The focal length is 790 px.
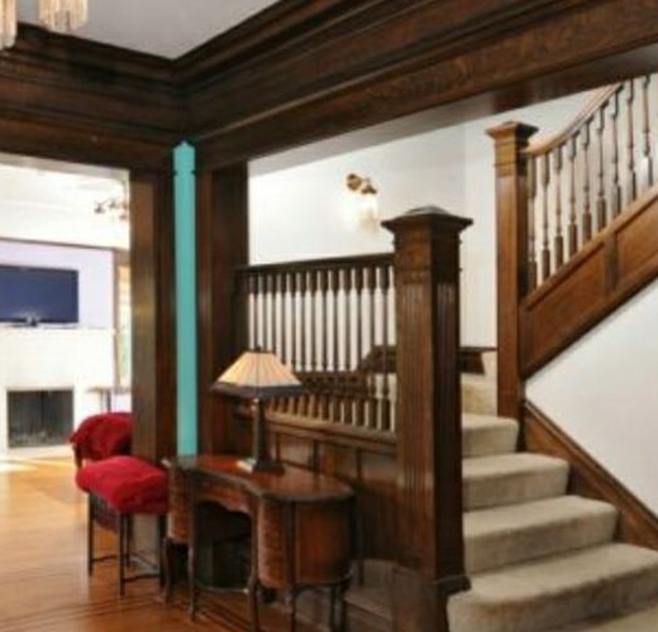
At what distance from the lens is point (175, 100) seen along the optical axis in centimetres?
451

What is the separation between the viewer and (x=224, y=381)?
146 inches

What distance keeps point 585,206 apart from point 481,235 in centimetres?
179

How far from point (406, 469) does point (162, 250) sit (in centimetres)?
208

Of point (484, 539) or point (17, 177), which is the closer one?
point (484, 539)

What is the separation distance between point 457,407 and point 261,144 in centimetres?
174

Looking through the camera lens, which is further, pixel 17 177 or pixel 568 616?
pixel 17 177

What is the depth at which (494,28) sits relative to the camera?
2902mm

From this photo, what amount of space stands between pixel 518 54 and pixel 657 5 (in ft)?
1.69

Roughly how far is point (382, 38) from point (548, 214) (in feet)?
6.57

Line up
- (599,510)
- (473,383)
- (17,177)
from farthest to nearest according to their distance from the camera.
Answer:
(17,177)
(473,383)
(599,510)

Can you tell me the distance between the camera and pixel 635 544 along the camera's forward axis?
13.1 feet

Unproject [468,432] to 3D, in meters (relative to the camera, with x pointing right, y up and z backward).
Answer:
(0.77, -0.64, -4.31)

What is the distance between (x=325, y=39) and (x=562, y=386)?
225cm

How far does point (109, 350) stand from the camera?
10.9 meters

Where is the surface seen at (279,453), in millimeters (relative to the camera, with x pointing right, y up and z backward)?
(-264, -727, -4159)

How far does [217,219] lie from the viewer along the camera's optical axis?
450 cm

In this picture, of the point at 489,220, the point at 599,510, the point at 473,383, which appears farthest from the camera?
the point at 489,220

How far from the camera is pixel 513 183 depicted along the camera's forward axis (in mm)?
4863

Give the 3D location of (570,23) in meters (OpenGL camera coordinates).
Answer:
(0.81, 0.98, -2.69)

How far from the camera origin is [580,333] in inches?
170

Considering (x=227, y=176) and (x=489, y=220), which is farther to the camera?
(x=489, y=220)

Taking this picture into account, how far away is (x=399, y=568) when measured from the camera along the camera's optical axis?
3289 mm
